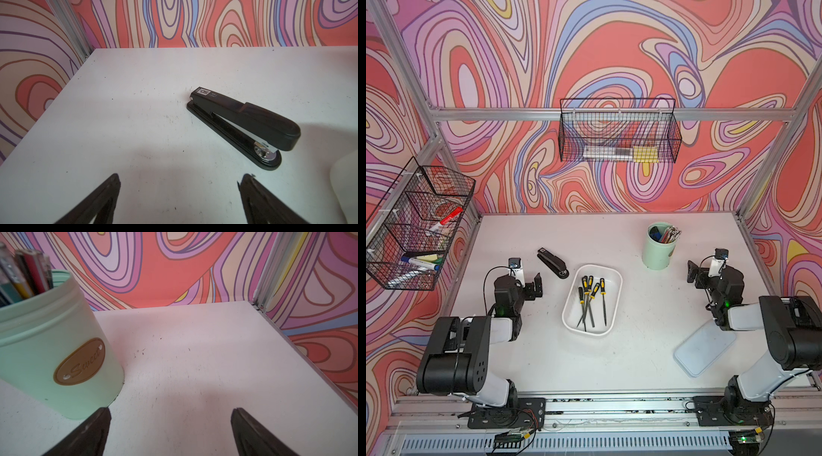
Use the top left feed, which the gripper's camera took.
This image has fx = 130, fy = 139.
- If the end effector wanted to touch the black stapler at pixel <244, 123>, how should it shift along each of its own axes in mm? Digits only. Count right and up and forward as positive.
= 82, 1, 73
